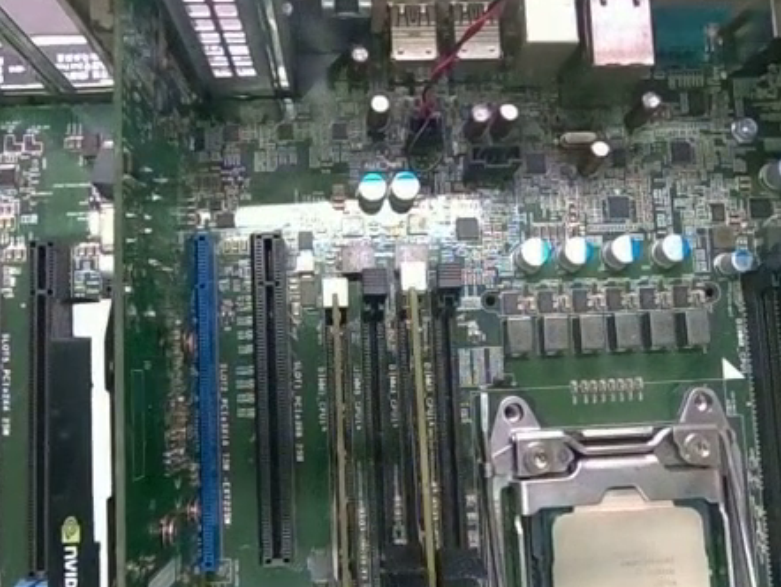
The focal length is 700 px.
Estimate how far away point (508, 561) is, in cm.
19.3
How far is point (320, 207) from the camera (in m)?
0.205
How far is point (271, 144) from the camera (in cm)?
20.6
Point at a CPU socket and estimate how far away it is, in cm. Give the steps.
Location: (629, 566)
Endpoints: (489, 540), (754, 531)
Size in the image = √((754 - 489)² + (540 - 531)²) = 265 px
Physical size ≈ 7.6 cm
Distance = focal length · physical size / size in the image = 700 · 7.6 / 265 = 20.1 cm
